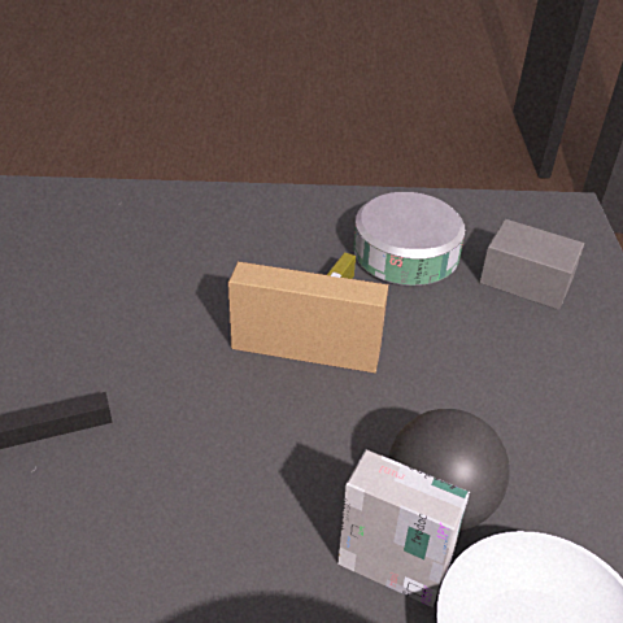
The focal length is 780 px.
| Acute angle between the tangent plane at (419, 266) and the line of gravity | 0 deg |
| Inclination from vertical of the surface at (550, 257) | 89 deg |
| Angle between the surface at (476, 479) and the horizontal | 49 deg |
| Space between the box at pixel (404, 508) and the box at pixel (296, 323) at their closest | 12 centimeters |
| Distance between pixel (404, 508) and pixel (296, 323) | 18 centimeters |
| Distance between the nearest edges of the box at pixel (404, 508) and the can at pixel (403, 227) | 22 centimeters |
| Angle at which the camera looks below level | 42 deg |
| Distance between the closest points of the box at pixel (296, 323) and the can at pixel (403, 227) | 7 centimeters |
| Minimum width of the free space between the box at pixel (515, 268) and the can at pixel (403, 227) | 2 centimeters |
